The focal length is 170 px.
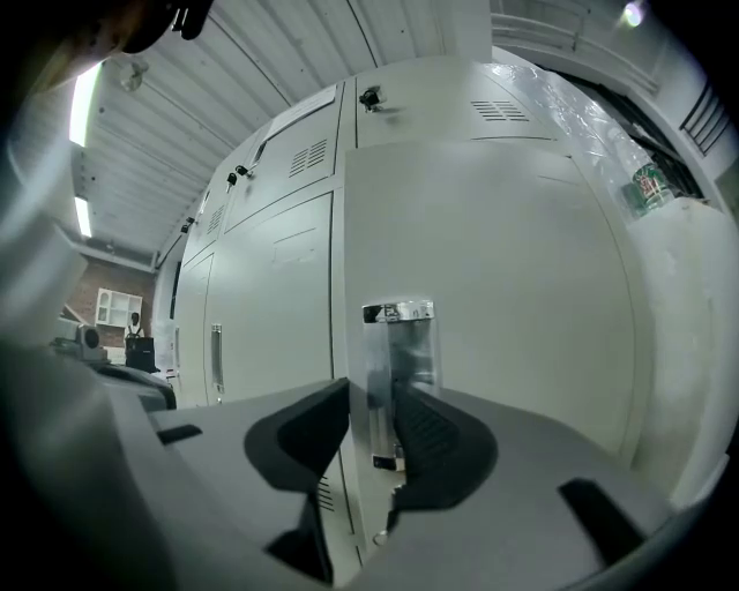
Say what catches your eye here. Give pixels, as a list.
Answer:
- metal handle (398, 348)

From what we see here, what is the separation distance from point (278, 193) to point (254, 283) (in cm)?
14.4

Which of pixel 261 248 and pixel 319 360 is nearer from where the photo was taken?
pixel 319 360

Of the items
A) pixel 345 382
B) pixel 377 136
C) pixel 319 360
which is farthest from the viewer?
pixel 377 136

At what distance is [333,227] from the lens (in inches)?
6.93

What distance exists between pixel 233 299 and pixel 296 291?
133mm

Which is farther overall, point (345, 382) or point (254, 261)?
point (254, 261)

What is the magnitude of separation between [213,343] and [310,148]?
1.207 ft

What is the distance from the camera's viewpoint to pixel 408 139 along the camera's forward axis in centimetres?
16.8

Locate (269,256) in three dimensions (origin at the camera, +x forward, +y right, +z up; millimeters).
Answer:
(205, -132, 50)

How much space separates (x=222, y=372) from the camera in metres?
0.211

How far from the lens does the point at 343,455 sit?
0.129 m

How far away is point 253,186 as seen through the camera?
0.268 meters

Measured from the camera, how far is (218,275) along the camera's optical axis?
254 millimetres

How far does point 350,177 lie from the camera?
0.540ft

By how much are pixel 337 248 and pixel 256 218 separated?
7.12 inches

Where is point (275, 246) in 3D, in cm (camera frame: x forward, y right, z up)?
(20.4, -12.4, 6.3)

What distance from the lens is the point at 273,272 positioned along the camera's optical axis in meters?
0.196
